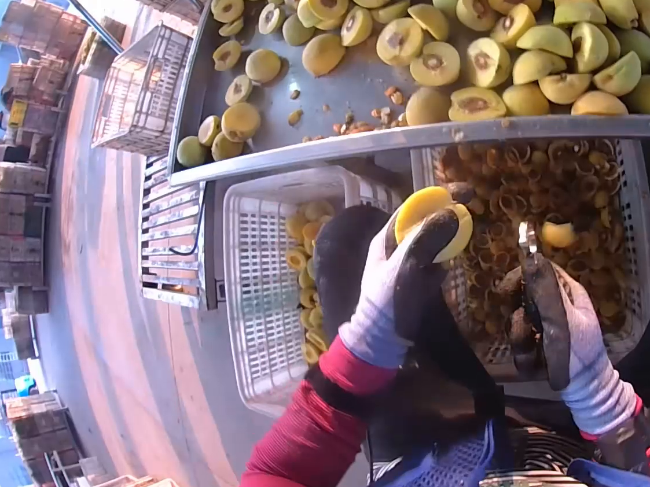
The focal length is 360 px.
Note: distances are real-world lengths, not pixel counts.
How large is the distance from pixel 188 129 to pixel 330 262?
44.0 cm

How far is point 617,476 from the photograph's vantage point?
15.1 centimetres

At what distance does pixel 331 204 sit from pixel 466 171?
416mm

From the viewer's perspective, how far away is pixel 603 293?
0.471 m

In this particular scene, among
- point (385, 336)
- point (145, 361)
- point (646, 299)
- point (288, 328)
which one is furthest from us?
point (145, 361)

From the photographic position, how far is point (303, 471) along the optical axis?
28.7 cm

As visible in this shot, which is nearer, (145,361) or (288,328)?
(288,328)

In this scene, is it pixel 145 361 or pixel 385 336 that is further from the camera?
pixel 145 361

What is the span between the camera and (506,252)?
0.592 m

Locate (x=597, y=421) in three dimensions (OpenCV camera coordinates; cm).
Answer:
(20.7, 15.2, 19.7)

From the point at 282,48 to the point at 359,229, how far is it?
381 mm

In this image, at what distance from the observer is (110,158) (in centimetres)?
208.3

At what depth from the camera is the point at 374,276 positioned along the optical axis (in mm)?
288

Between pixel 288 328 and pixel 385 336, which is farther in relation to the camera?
pixel 288 328

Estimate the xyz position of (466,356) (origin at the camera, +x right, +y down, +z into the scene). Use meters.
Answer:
(0.147, 0.125, 0.349)

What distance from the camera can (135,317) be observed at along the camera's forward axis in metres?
1.799

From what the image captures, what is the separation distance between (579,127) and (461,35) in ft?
0.711

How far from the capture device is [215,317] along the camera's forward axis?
1.417 meters

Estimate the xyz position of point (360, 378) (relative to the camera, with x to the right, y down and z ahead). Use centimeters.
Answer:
(2.6, 11.6, 29.1)

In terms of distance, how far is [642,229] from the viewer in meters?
0.339

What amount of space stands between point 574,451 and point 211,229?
1.044 m

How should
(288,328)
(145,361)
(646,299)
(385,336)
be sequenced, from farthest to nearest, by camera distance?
1. (145,361)
2. (288,328)
3. (646,299)
4. (385,336)

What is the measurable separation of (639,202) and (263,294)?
2.703ft
